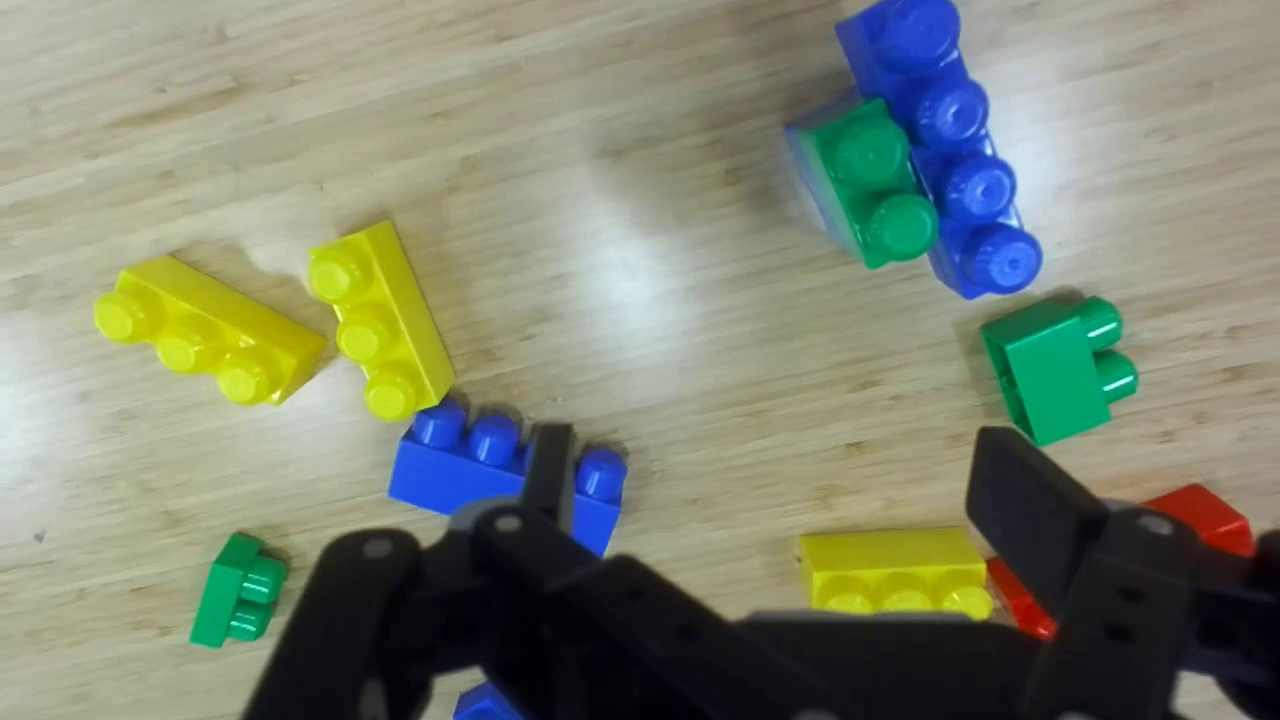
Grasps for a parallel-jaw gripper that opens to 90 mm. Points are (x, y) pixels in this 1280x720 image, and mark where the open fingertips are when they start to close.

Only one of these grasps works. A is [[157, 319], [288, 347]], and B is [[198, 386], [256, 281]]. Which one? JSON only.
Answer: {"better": "B", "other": "too_narrow"}

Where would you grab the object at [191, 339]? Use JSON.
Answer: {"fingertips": [[193, 379], [254, 284]]}

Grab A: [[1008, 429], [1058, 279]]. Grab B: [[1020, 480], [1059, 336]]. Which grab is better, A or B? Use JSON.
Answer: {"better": "A", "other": "finger_hits_object"}

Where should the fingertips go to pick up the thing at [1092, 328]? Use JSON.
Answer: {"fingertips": [[980, 389], [1128, 325]]}

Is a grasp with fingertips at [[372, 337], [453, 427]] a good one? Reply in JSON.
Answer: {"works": false, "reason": "finger_hits_object"}

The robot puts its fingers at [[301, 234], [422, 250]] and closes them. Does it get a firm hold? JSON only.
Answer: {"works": true}

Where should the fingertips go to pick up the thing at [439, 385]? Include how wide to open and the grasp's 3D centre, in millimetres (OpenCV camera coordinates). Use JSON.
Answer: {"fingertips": [[323, 342], [450, 305]], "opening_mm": 72, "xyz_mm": [-132, -20, 381]}

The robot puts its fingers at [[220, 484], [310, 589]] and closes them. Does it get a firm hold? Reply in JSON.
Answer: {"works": false, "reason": "slips"}

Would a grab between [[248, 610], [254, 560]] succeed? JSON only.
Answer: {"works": false, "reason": "too_narrow"}

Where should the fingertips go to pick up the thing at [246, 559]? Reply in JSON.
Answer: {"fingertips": [[205, 571], [297, 602]]}

